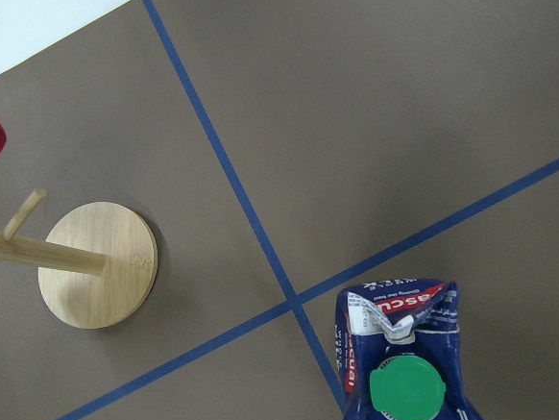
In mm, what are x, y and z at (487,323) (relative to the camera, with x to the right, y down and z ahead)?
(182, 99, 387)

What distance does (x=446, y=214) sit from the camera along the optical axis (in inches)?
16.25

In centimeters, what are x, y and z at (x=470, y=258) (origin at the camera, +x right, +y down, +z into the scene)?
(17.3, 4.3, 40.1)

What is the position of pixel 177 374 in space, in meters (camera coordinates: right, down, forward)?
(-0.097, 0.156, 0.424)

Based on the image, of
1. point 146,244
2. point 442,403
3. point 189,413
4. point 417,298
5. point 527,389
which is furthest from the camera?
point 146,244

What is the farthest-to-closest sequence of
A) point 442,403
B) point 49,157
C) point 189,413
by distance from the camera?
point 49,157 → point 189,413 → point 442,403

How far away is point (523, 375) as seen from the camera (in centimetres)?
37.4

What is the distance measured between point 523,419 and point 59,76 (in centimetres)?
58.5

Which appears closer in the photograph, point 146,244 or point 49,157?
point 146,244

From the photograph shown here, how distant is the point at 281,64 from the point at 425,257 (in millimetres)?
246

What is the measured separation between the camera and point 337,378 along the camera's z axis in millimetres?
399

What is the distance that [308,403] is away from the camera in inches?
15.69

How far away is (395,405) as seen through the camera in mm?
211

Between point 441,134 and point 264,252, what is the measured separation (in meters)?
0.206

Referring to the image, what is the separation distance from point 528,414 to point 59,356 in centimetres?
43.7

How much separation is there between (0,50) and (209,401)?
0.500 m

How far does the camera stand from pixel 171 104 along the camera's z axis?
48.7 cm

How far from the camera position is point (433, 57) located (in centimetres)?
44.7

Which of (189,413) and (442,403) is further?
(189,413)

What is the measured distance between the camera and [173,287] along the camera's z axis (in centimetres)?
44.3

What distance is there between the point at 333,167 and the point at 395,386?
26.1cm

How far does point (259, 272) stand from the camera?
0.432 m
